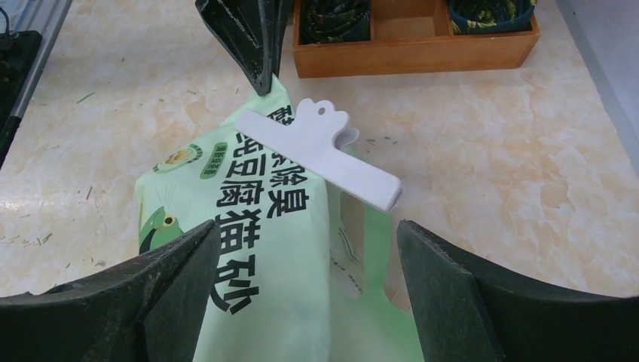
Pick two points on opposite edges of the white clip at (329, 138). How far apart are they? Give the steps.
True span ≈ 4.4 cm
Opposite edges: (311, 171), (345, 111)
Span in pixels = √((345 - 311)² + (171 - 111)²) = 69 px
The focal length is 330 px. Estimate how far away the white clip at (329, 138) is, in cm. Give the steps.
Depth = focal length · true span / span in pixels = 330 · 4.4 / 69 = 21.0 cm
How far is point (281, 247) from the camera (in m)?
0.161
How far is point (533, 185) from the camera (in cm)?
31.9
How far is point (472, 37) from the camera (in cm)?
34.0
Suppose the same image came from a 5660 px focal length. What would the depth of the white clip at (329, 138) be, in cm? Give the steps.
Depth = focal length · true span / span in pixels = 5660 · 4.4 / 69 = 360.9 cm
